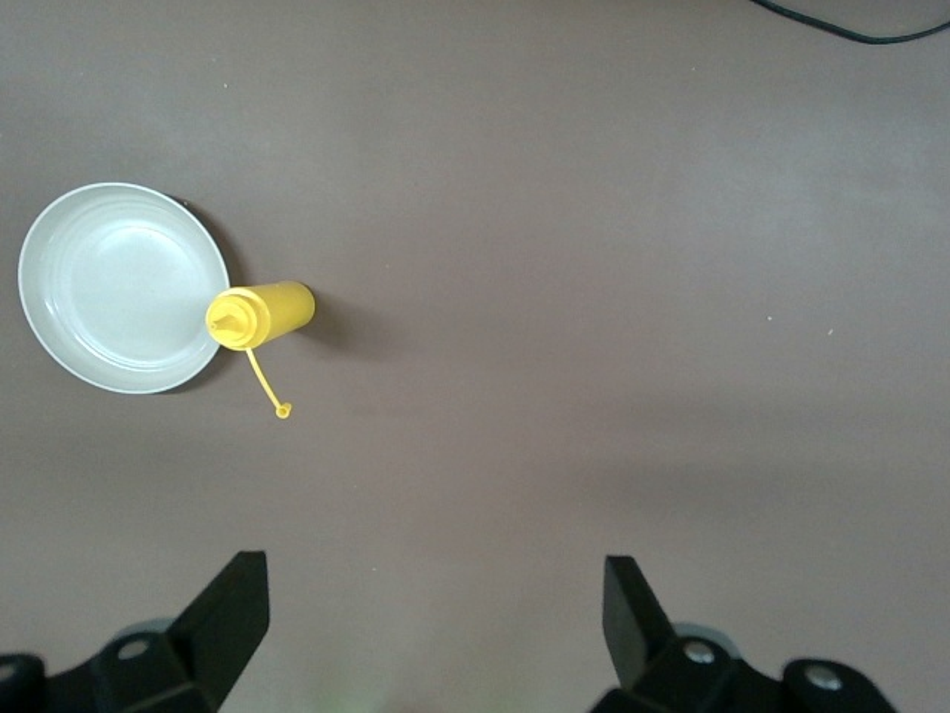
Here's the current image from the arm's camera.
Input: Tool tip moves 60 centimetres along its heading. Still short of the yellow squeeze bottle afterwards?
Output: no
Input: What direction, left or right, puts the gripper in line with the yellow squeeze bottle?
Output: left
